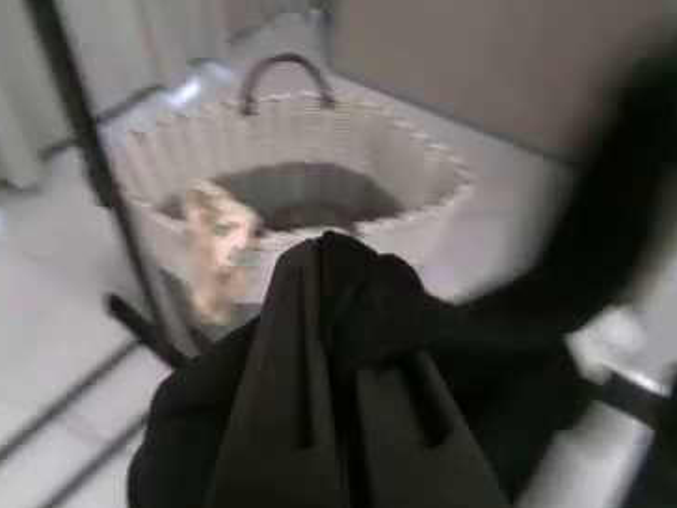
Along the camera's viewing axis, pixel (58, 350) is 116.7 centimetres out.
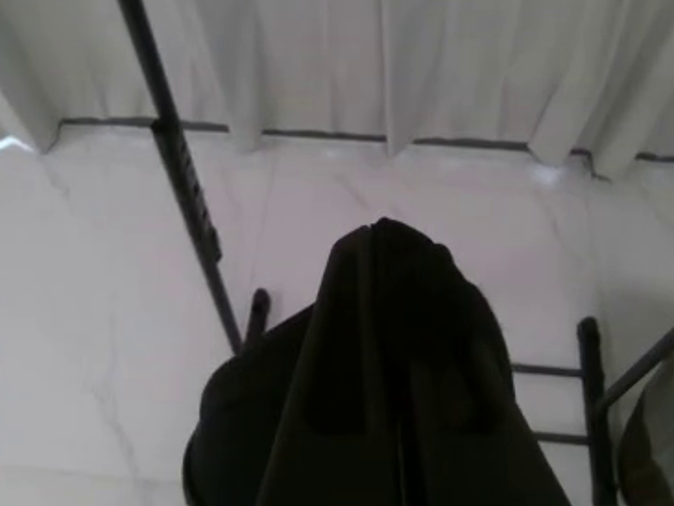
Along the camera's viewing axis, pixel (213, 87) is 151.8 centimetres out.
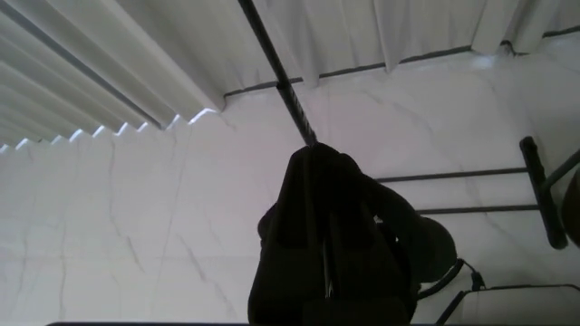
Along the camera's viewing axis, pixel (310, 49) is 140.4 centimetres out.
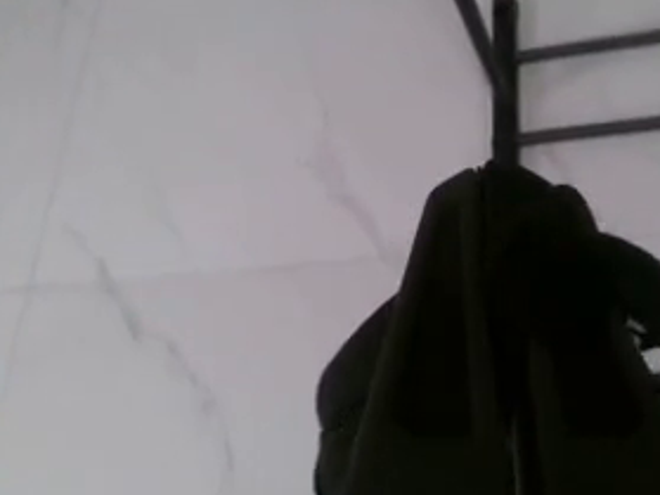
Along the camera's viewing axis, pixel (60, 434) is 123.6 centimetres out.
